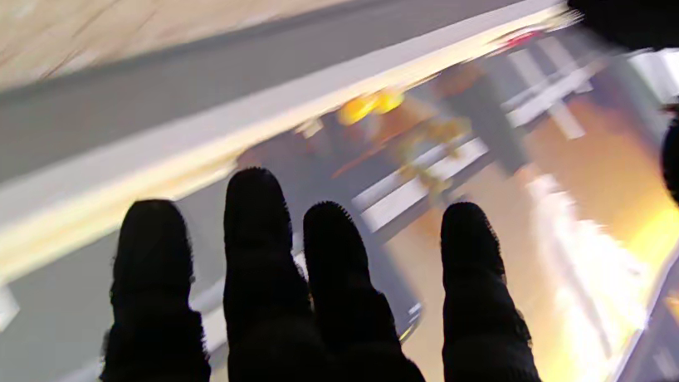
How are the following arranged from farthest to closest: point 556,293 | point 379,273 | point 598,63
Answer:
point 598,63, point 556,293, point 379,273

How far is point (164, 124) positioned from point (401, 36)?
36.0 centimetres

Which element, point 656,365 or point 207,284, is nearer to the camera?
point 207,284

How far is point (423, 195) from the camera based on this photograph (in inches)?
22.02

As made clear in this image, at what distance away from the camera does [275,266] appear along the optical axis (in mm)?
113

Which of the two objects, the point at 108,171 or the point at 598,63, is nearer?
the point at 108,171

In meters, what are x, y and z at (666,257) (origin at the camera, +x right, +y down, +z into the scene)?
(0.585, 0.118, 0.776)

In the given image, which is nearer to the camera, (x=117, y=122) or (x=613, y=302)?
(x=117, y=122)

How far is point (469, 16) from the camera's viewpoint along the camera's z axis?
0.732 m

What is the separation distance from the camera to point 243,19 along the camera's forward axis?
512 mm

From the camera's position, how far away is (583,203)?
709 millimetres

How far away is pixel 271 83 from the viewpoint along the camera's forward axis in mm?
521

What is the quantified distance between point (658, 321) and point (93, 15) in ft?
2.841

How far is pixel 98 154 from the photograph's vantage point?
416 millimetres

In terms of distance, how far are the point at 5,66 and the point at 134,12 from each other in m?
0.106

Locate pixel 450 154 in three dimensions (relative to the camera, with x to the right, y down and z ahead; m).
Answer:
(0.151, -0.049, 0.602)

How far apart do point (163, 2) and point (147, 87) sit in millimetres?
94

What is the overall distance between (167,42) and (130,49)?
0.037 meters

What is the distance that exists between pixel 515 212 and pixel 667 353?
0.365 meters

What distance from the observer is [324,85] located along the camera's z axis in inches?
21.76

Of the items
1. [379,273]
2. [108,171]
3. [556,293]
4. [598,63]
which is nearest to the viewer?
[108,171]

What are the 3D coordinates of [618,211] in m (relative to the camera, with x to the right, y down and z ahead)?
(0.481, 0.035, 0.749)

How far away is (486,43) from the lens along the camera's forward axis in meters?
0.723
